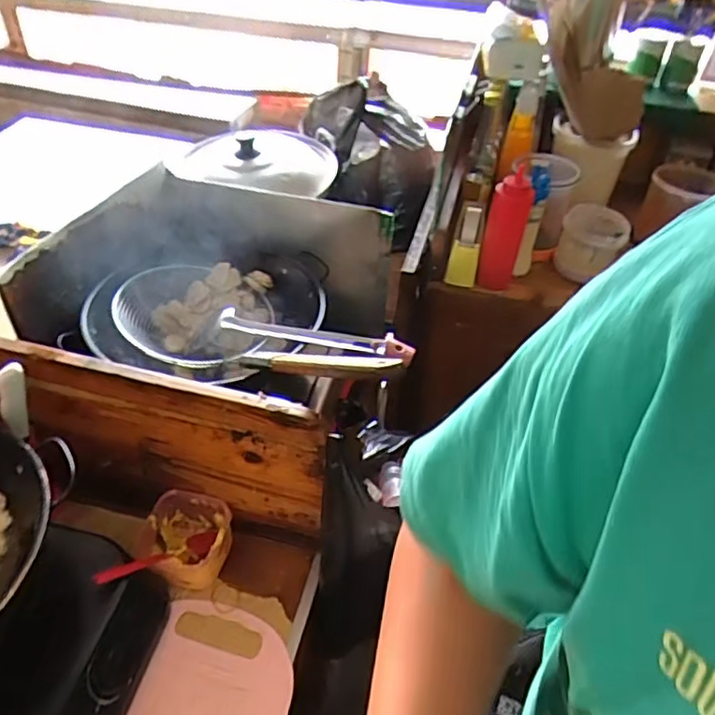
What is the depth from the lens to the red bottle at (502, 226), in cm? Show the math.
Edge pixels: (522, 162), (490, 290)
True span across the view ≈ 22.7 cm
Span in pixels = √((522 - 490)² + (290 - 162)²) = 132 px
Focal length ≈ 620 px
Distance = focal length · true span / span in pixels = 620 · 22.7 / 132 = 106.6 cm
